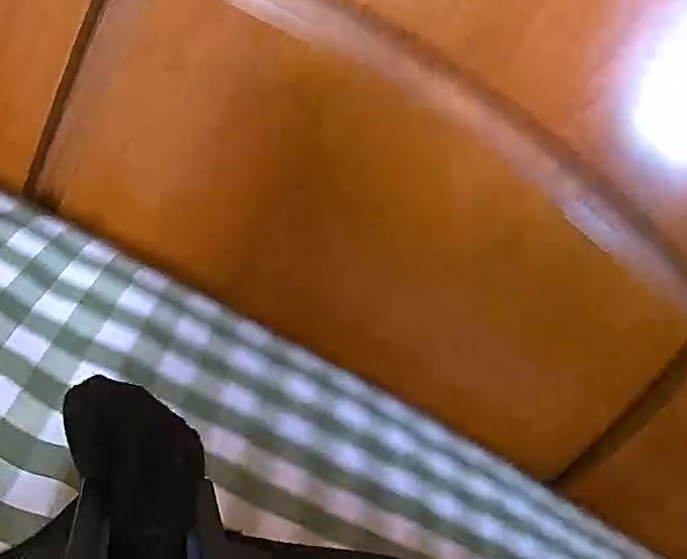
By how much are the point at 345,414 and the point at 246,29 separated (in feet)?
0.688

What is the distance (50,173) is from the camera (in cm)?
34.1

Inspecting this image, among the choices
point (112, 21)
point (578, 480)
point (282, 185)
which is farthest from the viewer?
point (578, 480)

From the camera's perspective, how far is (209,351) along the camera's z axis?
29.2 cm

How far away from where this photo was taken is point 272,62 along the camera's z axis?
12.77 inches

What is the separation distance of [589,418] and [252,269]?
269 millimetres

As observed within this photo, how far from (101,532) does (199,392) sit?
0.591 ft

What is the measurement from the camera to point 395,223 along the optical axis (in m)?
0.366

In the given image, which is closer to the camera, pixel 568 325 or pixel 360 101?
pixel 360 101

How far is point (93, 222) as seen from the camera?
0.358 m

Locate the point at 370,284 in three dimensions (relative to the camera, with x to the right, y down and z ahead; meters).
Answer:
(0.017, 0.003, 0.383)

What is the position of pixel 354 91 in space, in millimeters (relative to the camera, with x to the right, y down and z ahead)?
(10, -102, 333)

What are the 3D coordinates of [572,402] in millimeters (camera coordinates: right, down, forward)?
(170, 82, 424)

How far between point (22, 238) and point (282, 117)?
15.5cm

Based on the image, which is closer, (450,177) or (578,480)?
(450,177)

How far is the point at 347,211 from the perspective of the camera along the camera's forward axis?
363 mm

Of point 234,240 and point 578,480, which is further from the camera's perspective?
point 578,480

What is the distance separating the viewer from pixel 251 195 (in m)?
0.357

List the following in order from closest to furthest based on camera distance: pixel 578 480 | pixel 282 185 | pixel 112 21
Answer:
pixel 112 21 < pixel 282 185 < pixel 578 480

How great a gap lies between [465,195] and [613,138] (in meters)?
0.102

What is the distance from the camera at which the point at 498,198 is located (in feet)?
1.183

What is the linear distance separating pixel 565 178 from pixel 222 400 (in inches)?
9.35

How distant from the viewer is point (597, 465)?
17.69 inches
